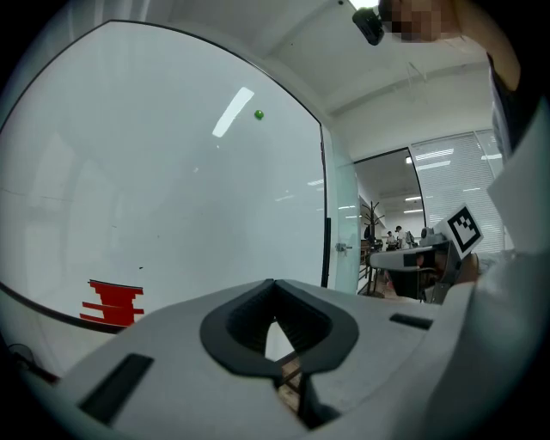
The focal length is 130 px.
Estimate depth: point x=195, y=241. Measure in inches. Round it. approximately 9 inches
how far between point x=348, y=184 and point x=177, y=242
Measure in inches. Round it. approximately 74 inches
How far is point x=278, y=203 away from point x=195, y=241? Measure in inches. Round it. approximately 9 inches
What depth would a depth sensor at the camera report for point x=229, y=206? Measure in inches. Round it. approximately 11 inches
